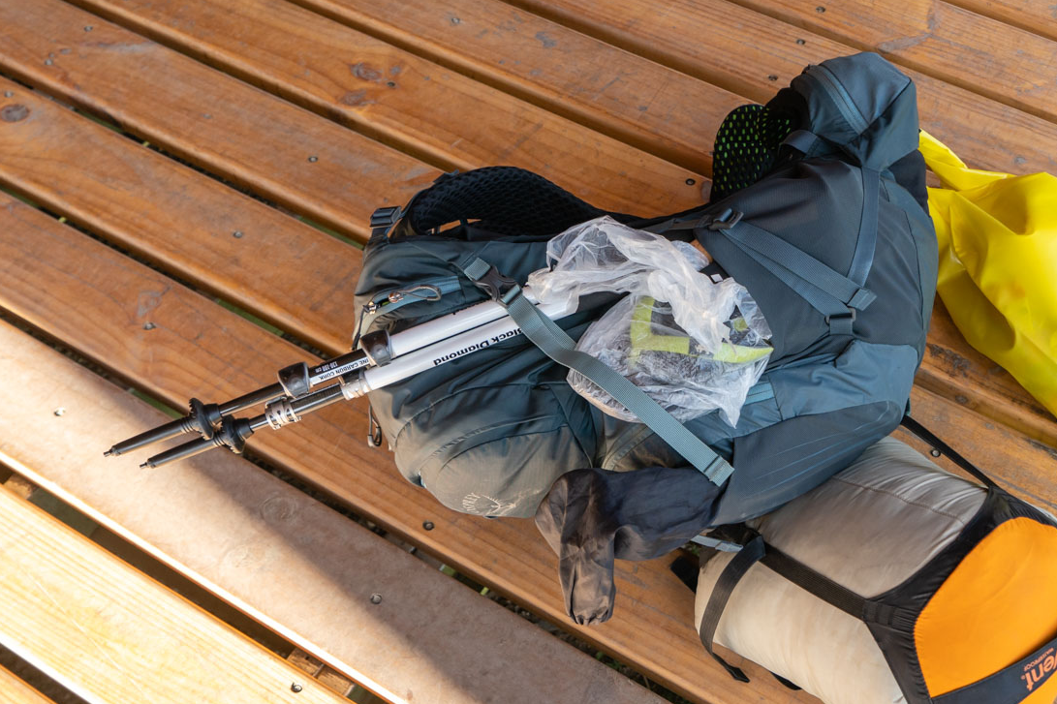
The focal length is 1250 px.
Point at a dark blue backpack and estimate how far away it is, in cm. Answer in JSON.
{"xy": [759, 232], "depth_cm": 124.7}
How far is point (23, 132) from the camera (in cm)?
169.6
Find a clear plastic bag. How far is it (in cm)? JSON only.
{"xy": [658, 320], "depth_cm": 118.2}
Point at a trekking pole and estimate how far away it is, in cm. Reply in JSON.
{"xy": [330, 379], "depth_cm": 119.8}
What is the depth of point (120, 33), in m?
1.785
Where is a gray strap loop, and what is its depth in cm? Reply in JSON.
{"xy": [599, 372], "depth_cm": 116.0}
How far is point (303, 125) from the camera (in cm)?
168.2
